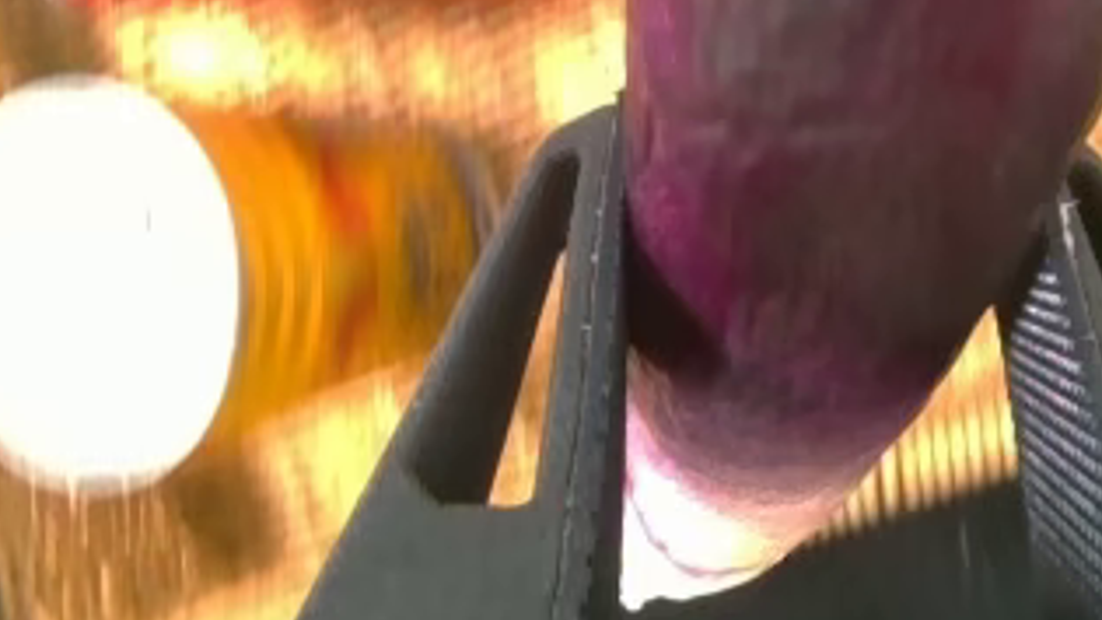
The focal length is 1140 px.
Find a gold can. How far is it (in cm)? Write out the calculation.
Pixel: (190, 260)
Opposite edges: (168, 471), (227, 112)
Apparent size = √((227 - 168)² + (471 - 112)²) = 364 px
Real size ≈ 5.8 cm
Depth = focal length × real size / apparent size = 1140 × 5.8 / 364 = 18.2 cm
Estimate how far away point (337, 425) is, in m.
0.278
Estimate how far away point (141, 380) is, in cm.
18.0
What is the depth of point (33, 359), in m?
0.185
